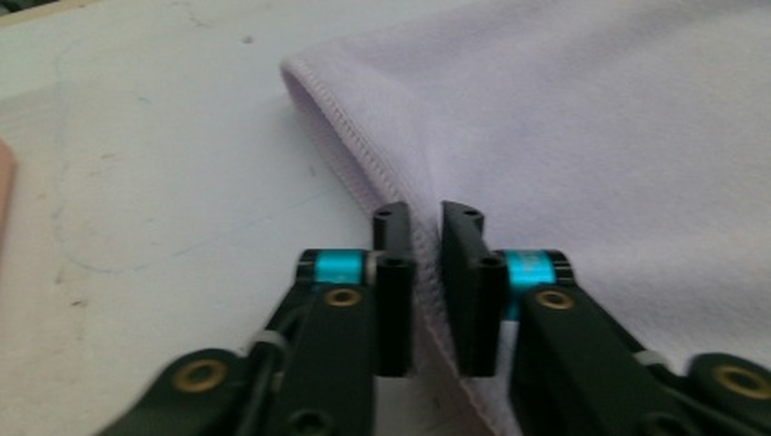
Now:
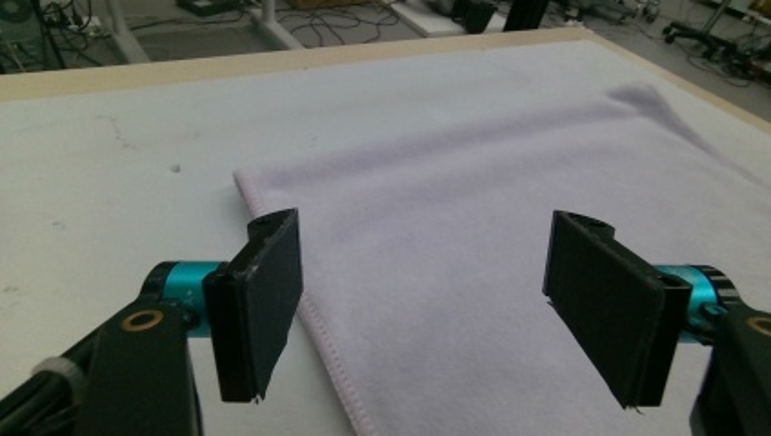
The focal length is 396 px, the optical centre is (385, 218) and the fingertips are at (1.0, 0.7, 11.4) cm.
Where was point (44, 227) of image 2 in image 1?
[131, 103]
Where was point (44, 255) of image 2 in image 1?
[132, 126]
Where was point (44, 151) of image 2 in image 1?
[129, 39]
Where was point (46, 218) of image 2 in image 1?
[132, 95]
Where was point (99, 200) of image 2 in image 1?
[177, 75]
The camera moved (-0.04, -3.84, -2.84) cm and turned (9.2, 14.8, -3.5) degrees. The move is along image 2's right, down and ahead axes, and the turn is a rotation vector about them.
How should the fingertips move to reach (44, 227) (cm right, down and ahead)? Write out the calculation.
Match in image 1: (131, 103)
Lens distortion: small
Corrected for the turn = (131, 103) rotated by (-9.2, -14.8, 3.5) degrees = (-22, 130)
Shift in y = 130 − 227 = -97 px
Pixels from centre = 130 − 218 = -88 px
Depth = (focal length × move down − pixels from centre × move ahead) / shift = (396 × (-3.84) − (-88) × (-2.84)) / (-97) = (-1520.64 − 249.92) / (-97) = -1770.56 / (-97) = 18.3 cm
Right of the camera ≈ -16.0 cm
Down from the camera ≈ 0.5 cm
From the fingertips = (right, down, depth) − fingertips = (-16.0, 0.5, 18.3) − (1.0, 0.7, 11.4) = (-17.0, -0.2, 6.9) cm
If I closed now, would that point be between the fingertips? no
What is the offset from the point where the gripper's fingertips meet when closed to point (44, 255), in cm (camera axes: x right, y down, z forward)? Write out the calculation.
Match in image 1: (132, 126)
Lens distortion: small
Corrected for the turn = (132, 126) rotated by (-9.2, -14.8, 3.5) degrees = (-27, 156)
Shift in y = 156 − 255 = -99 px
Pixels from centre = 156 − 218 = -62 px
Depth = (focal length × move down − pixels from centre × move ahead) / shift = (396 × (-3.84) − (-62) × (-2.84)) / (-99) = (-1520.64 − 176.08) / (-99) = -1696.72 / (-99) = 17.1 cm
Right of the camera ≈ -14.9 cm
Down from the camera ≈ 1.6 cm
From the fingertips = (right, down, depth) − fingertips = (-14.9, 1.6, 17.1) − (1.0, 0.7, 11.4) = (-15.9, 0.9, 5.7) cm
If I closed now, would that point be between the fingertips? no
